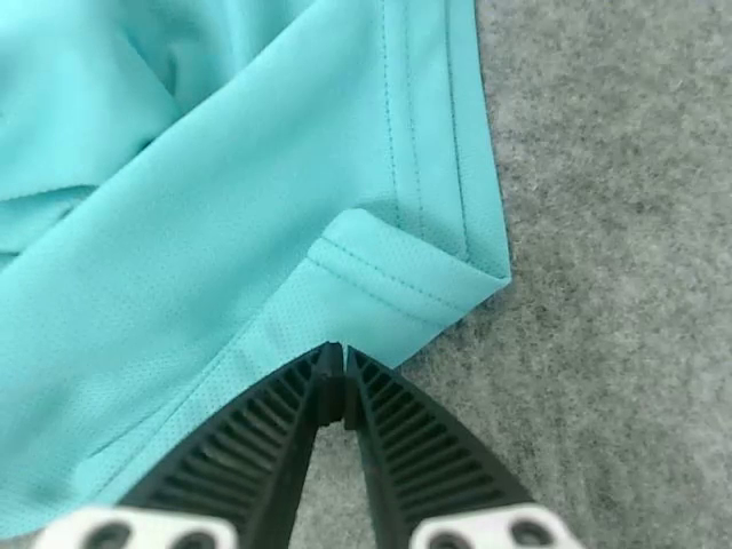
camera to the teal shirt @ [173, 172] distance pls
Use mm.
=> 128 mm
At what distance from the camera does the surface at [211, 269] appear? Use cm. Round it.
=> 13 cm
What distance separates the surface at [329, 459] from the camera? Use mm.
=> 133 mm
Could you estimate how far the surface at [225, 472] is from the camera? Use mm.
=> 86 mm
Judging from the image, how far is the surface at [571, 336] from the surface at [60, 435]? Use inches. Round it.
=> 5 in
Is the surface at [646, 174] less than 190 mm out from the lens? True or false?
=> True
